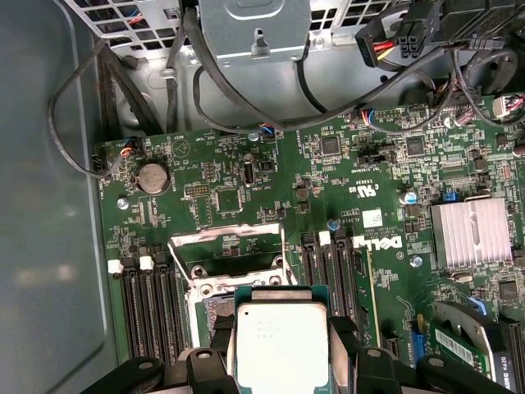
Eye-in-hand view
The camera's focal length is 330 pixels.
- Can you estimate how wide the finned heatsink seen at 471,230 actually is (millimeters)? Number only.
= 47
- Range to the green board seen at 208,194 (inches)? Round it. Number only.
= 9
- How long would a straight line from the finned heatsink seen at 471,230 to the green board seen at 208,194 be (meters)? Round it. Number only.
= 0.18
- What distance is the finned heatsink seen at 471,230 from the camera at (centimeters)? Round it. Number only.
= 21
